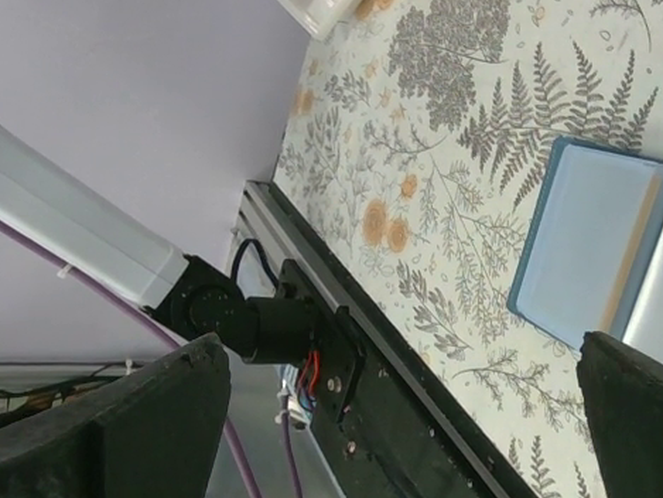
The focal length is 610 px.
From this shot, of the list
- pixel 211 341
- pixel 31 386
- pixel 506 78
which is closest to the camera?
pixel 211 341

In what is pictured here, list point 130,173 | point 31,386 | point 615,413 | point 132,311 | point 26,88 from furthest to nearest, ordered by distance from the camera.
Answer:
1. point 31,386
2. point 130,173
3. point 26,88
4. point 132,311
5. point 615,413

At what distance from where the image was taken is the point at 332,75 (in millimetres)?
627

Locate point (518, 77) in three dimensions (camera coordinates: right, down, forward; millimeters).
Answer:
(116, -107, 372)

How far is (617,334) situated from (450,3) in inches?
11.30

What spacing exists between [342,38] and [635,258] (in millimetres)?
426

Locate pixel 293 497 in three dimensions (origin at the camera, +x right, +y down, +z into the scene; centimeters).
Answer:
(-3.6, 24.3, 60.0)

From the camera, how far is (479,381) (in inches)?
14.71

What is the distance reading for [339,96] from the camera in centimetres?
60.3

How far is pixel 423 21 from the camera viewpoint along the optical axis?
1.570 feet

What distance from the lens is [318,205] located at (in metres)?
0.62

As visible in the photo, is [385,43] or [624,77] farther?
[385,43]

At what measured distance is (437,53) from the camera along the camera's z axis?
0.46 meters

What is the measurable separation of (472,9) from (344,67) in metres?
0.20

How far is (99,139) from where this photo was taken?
2.469 feet

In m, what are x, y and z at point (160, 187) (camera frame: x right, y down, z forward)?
(-0.212, -0.077, 0.804)

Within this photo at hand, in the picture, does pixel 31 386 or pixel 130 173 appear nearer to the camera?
pixel 130 173

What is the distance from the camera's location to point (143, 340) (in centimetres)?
89.4

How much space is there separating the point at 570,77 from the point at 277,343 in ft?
1.11

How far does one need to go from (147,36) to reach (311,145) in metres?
0.23

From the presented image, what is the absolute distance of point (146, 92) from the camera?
0.74 metres

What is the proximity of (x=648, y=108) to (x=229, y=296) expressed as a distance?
0.36 meters
